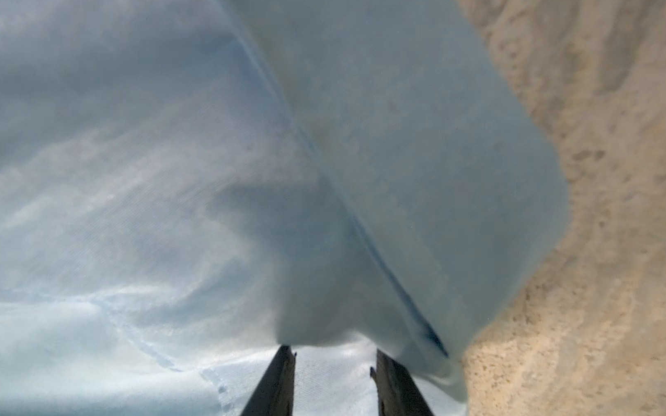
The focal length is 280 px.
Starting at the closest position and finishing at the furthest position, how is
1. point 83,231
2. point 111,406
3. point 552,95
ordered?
point 552,95
point 83,231
point 111,406

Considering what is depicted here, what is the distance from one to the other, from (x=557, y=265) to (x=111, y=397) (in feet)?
0.542

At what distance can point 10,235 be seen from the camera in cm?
8.1

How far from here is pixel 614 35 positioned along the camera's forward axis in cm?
5.0

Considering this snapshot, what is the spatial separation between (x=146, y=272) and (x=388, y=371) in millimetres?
76

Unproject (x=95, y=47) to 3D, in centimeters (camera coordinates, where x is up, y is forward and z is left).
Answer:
(3.3, 6.0, 5.2)

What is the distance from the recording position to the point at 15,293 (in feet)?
0.294

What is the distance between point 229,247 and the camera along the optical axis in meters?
0.080

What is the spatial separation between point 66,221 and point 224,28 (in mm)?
69

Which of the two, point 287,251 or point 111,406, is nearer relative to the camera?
point 287,251

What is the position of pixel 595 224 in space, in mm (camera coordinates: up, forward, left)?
(-4, 66, -62)

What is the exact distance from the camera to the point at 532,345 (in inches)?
3.32

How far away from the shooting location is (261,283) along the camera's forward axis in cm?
8.5

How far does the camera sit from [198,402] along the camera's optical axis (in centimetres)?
11.3

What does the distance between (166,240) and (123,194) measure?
0.016 m

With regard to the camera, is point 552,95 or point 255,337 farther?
point 255,337

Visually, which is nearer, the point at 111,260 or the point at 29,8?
the point at 29,8

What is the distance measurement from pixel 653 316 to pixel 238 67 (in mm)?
120

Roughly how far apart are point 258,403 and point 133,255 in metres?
0.053

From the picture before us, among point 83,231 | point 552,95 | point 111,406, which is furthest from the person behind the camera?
point 111,406

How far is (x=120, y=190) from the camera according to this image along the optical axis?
7.4 cm

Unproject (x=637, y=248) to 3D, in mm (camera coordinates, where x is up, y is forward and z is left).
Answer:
(-9, 66, -73)

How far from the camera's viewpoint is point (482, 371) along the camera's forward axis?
0.093 metres
